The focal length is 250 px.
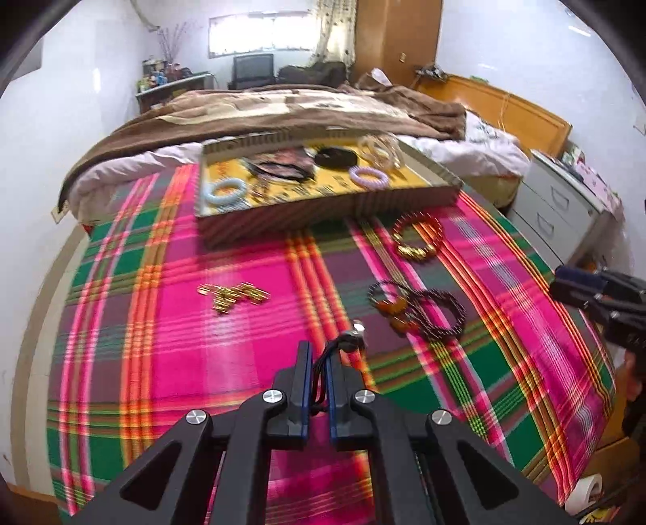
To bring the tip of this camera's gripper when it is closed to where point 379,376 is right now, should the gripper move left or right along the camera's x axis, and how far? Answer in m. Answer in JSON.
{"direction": "right", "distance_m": 0.038}

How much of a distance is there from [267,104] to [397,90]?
1.064 metres

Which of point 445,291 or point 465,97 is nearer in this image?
point 445,291

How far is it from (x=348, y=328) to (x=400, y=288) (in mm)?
60

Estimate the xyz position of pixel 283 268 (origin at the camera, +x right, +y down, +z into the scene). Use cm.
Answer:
(-3.0, -1.1, 20.2)

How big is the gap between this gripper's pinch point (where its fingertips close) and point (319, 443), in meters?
0.056

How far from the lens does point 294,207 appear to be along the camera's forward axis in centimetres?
21.4

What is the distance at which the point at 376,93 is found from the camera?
1.358 metres

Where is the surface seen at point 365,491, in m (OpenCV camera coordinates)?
(0.025, 0.114, 0.098)

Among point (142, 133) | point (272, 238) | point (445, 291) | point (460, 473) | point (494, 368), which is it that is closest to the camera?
point (460, 473)

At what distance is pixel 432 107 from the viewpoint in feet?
3.608

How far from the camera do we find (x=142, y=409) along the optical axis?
114mm

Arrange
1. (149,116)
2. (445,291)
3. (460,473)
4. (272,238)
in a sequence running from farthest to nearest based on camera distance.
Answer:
(149,116)
(272,238)
(445,291)
(460,473)

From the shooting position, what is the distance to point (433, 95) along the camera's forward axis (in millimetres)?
1475

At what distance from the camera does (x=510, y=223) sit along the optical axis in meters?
0.291

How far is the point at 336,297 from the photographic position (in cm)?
18.6

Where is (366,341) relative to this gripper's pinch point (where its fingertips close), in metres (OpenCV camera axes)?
(0.031, 0.005, 0.032)

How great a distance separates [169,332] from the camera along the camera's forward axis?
0.506 feet

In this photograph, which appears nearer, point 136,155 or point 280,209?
point 280,209

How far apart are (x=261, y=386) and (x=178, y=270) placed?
0.128 metres

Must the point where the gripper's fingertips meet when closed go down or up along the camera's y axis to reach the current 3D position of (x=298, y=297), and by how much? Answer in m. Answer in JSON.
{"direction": "up", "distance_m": 0.024}

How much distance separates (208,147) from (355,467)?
43.1 centimetres

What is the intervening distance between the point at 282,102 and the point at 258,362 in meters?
1.232

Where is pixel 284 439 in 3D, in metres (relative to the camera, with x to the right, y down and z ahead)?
(-0.010, 0.046, 0.061)

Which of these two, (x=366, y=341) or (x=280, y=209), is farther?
(x=280, y=209)

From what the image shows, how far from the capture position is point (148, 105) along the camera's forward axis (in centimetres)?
152.1

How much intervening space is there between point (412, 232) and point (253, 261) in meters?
0.164
